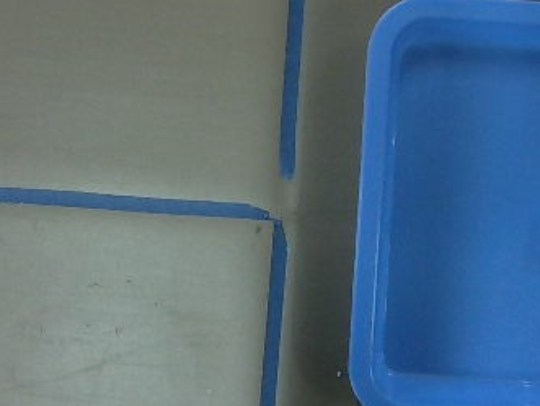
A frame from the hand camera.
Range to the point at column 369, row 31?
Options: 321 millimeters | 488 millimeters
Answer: 488 millimeters
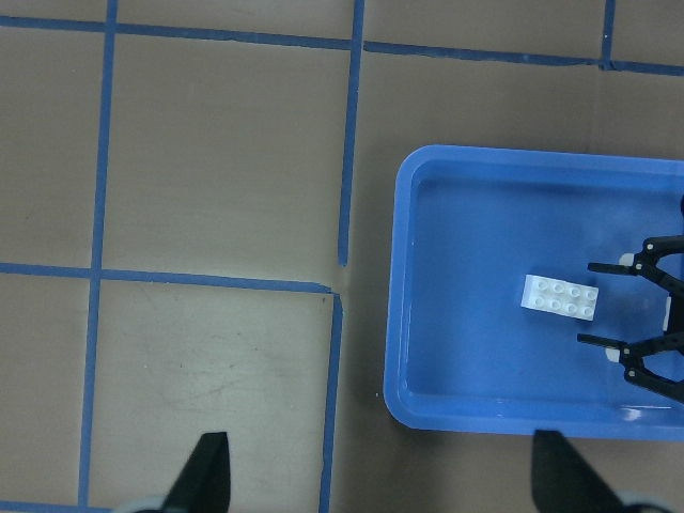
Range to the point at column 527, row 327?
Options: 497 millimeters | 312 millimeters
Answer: 497 millimeters
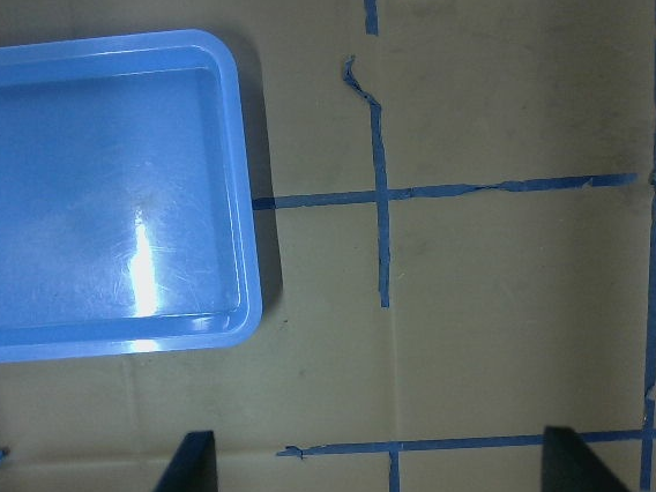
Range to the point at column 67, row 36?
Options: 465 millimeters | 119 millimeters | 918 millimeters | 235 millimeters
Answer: 465 millimeters
